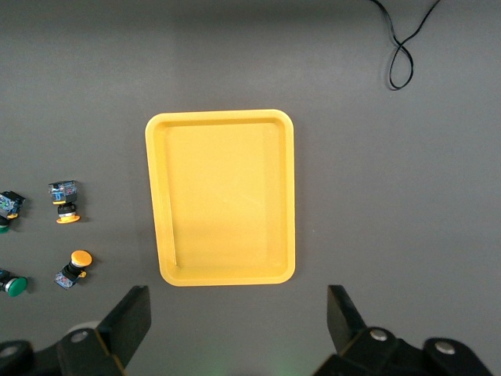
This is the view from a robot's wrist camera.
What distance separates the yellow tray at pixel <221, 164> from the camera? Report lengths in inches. Around 22.8 in.
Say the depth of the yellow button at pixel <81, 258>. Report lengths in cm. Around 60.1 cm.
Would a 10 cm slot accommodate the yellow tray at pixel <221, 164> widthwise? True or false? false
